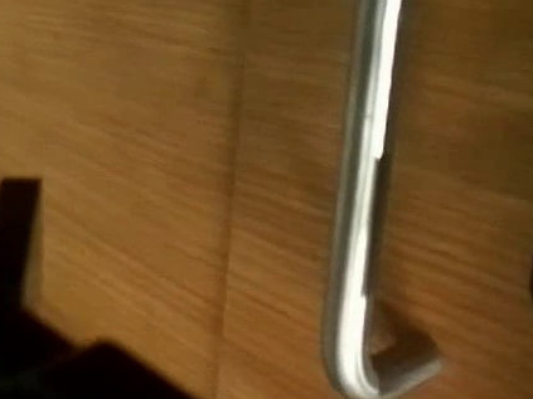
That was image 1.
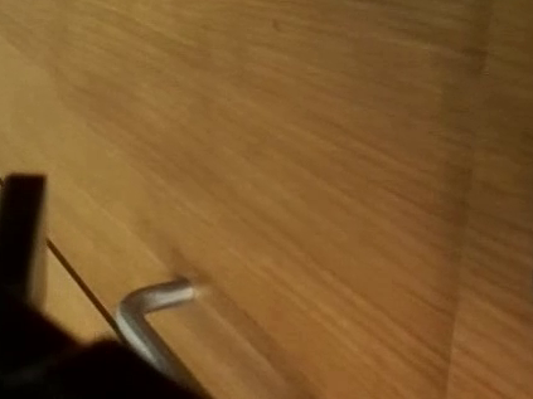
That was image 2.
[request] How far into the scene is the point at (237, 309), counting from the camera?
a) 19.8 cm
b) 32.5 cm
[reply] b)
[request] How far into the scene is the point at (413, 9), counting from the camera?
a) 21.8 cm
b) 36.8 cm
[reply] a)
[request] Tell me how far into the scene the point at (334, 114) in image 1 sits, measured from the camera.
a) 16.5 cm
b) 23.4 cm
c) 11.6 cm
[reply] b)
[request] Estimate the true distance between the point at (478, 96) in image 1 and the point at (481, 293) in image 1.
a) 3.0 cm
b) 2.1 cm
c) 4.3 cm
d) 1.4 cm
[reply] c)
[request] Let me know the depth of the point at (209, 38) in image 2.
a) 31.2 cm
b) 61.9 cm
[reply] a)
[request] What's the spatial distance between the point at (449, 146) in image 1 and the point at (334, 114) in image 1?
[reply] 3.3 cm
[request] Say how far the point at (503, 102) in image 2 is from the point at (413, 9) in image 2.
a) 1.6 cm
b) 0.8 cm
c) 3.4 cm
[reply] c)
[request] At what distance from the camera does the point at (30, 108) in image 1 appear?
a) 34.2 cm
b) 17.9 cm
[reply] a)
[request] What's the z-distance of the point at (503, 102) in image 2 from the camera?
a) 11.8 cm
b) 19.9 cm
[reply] b)
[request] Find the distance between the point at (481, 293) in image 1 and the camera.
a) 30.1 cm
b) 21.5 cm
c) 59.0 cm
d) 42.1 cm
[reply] b)
